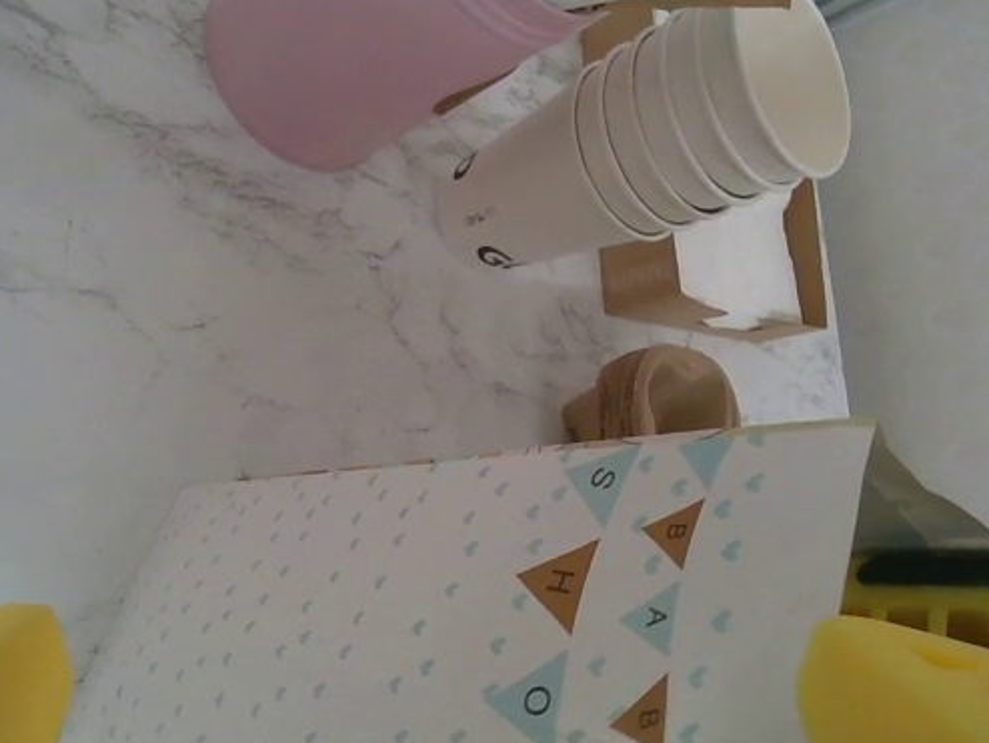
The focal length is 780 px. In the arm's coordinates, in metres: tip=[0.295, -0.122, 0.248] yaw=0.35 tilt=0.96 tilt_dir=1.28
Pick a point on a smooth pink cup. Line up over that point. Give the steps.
Smooth pink cup: at (343, 33)
Spot straight below the gripper: (3, 596)
Error right in the picture ≈ 0.078 m
Error up in the picture ≈ 0.215 m
Picture right, in the arm's axes = (cos(yaw), sin(yaw)) = (cos(0.35), sin(0.35)) = (0.939, 0.343)
Picture up, in the arm's axes = (-sin(yaw), cos(yaw)) = (-0.343, 0.939)
Move = error right * picture right + error up * picture up = 0.078 * (0.939, 0.343) + 0.215 * (-0.343, 0.939) = (-0.001, 0.229) m
Target = tip + move = (0.295, -0.122) + (-0.001, 0.229) = (0.294, 0.107) m
Distance to move = sqrt((-0.001)^2 + 0.229^2) = 0.229 m
Lined up before the move (within 0.02 m)? 0.229 >= 0.02, so no
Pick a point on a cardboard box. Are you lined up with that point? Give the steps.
Cardboard box: at (637, 271)
Spot straight below the gripper: (3, 596)
Error right in the picture ≈ 0.339 m
Error up in the picture ≈ 0.202 m
Picture right, in the arm's axes = (cos(yaw), sin(yaw)) = (cos(0.35), sin(0.35)) = (0.939, 0.343)
Picture up, in the arm's axes = (-sin(yaw), cos(yaw)) = (-0.343, 0.939)
Move = error right * picture right + error up * picture up = 0.339 * (0.939, 0.343) + 0.202 * (-0.343, 0.939) = (0.249, 0.306) m
Target = tip + move = (0.295, -0.122) + (0.249, 0.306) = (0.544, 0.184) m
Distance to move = sqrt(0.249^2 + 0.306^2) = 0.395 m
Lined up (within 0.02 m)? 0.395 >= 0.02, so no
